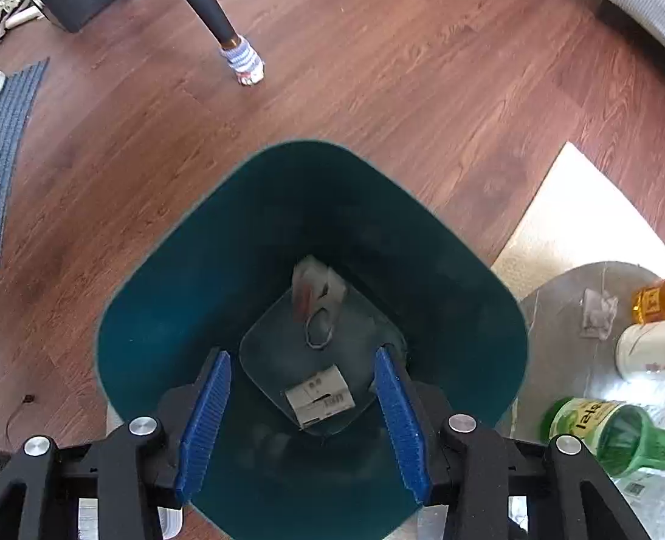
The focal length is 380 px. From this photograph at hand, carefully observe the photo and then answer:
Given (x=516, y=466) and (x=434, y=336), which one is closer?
(x=516, y=466)

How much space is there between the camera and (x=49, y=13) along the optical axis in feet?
1.848

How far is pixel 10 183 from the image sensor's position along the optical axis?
548mm

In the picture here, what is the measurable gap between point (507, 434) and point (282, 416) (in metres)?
0.270

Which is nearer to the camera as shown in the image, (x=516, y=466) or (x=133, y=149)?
(x=516, y=466)

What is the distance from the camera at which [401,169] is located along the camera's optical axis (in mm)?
528

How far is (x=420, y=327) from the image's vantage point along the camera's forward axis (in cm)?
39.5

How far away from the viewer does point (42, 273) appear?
0.505 meters

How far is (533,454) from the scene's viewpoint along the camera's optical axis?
73 millimetres

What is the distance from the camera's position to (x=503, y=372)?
0.687 ft

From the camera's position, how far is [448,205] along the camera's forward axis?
1.688 ft

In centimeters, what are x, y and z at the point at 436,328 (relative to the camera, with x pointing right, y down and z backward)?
(9.9, 5.5, -34.3)

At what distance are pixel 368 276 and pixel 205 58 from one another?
0.518m

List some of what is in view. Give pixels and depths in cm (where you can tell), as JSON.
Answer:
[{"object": "green bottle", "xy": [625, 439]}, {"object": "small grey-white carton scrap", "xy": [321, 396], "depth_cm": 44.0}, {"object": "dark teal bin", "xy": [242, 223], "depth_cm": 27.1}]

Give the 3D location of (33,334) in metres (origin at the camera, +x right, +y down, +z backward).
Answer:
(-0.508, 0.118, -0.481)

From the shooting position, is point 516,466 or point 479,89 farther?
point 479,89

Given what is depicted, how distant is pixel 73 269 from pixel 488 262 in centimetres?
64.3

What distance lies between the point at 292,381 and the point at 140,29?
31.23 inches
